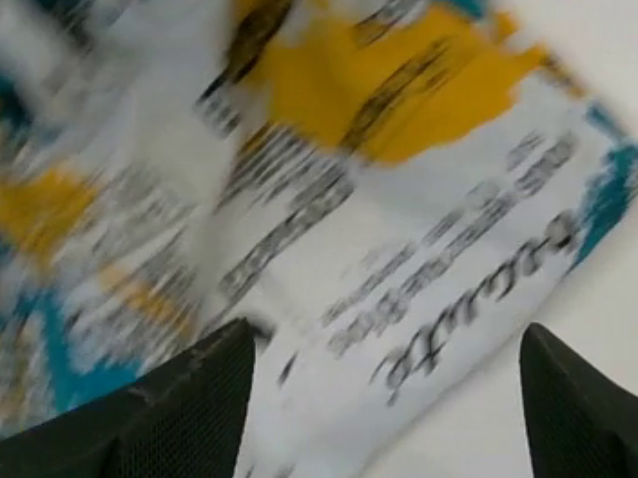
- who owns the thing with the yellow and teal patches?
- i can't tell who owns it from a photo.
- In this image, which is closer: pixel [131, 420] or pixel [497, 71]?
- Pixel [131, 420] is closer.
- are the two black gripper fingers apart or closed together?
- apart
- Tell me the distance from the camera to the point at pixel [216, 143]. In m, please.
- 0.309 metres, roughly.
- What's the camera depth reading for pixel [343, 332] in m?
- About 0.317 metres.
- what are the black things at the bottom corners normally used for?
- gripping and picking things up
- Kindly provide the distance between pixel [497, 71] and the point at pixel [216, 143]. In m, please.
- ~0.126 metres
